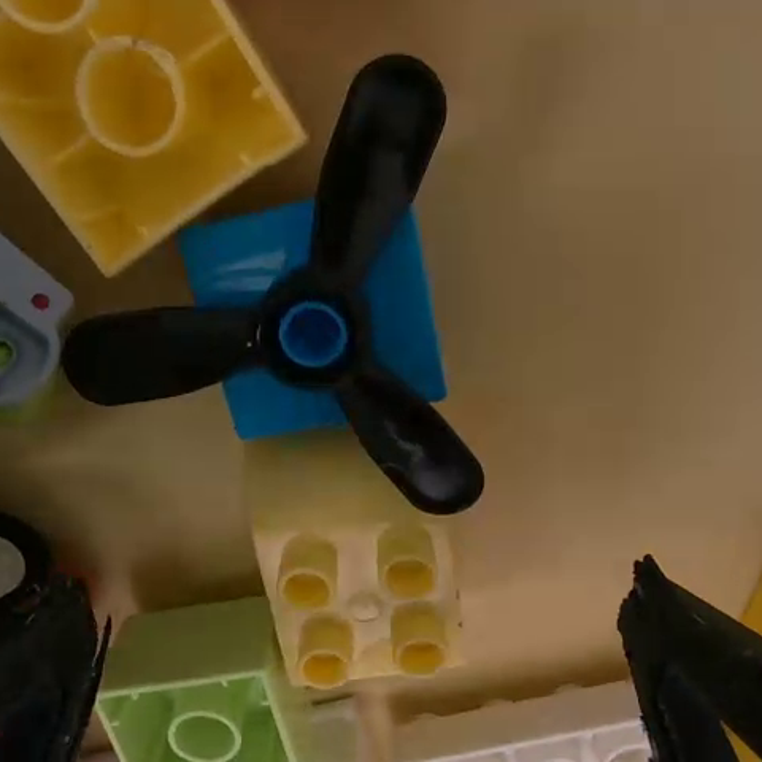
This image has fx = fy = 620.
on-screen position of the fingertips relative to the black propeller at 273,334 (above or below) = Below.
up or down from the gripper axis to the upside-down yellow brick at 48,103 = Up.
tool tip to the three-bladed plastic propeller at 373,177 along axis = 1.2 cm.
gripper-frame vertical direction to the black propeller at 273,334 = Up.
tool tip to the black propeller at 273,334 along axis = 0.8 cm.
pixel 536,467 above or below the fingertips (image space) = Above.
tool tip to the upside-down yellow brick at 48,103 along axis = 1.9 cm.
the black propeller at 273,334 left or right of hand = Left.
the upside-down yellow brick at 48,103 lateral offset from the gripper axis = Left 4.0 cm.
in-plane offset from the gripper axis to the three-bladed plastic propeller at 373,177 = Right 0.3 cm and up 6.2 cm.
